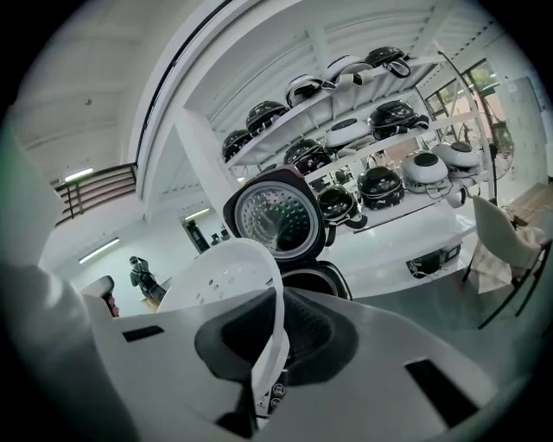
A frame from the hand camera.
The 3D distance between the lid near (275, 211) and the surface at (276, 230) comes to 56 millimetres.
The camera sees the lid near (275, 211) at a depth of 343 millimetres.
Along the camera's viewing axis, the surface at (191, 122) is 888 millimetres out.
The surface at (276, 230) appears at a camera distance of 370 millimetres.
